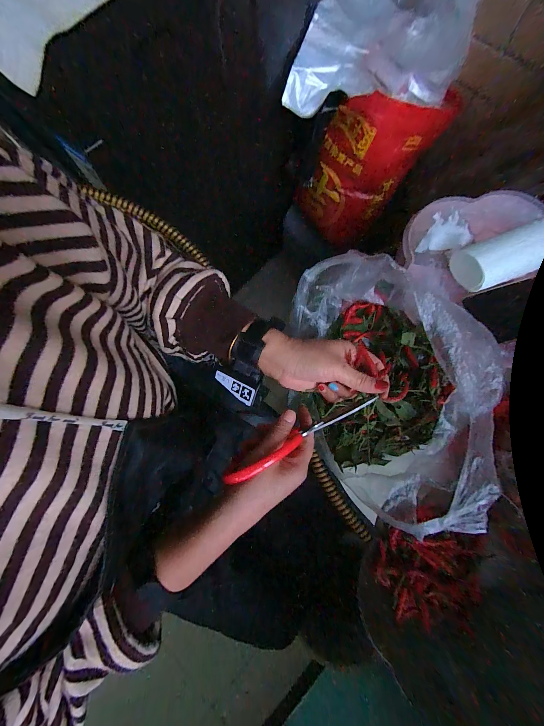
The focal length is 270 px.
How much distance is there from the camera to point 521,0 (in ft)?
1.50

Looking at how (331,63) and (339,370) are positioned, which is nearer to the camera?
(339,370)

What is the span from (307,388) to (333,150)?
1.964ft

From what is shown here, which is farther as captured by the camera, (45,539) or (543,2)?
(543,2)

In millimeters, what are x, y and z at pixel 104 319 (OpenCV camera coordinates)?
(-129, -34, 207)

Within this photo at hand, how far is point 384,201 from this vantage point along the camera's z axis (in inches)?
26.94

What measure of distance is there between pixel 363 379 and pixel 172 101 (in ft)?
1.53

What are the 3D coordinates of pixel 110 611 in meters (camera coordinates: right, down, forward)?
(-0.141, 0.217, 0.235)

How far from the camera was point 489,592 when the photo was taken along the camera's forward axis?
0.30 meters

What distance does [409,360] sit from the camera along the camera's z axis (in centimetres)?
39.0

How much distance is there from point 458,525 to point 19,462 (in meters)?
0.32

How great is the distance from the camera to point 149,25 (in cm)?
32.8

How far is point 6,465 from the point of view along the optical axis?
146 millimetres

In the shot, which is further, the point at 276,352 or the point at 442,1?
the point at 442,1

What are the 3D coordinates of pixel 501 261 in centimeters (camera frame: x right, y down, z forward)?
(29.2, -12.9, 34.1)

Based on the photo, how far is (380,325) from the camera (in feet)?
1.37

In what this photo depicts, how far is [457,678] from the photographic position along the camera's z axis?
0.26 m

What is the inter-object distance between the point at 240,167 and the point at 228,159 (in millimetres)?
33

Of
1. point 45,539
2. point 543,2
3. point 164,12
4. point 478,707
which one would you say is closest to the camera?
point 45,539

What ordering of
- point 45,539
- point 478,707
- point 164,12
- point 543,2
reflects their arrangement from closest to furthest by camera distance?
point 45,539
point 478,707
point 164,12
point 543,2

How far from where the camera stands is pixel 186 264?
0.32 meters

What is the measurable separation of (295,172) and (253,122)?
139 millimetres

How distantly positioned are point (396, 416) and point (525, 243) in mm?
275
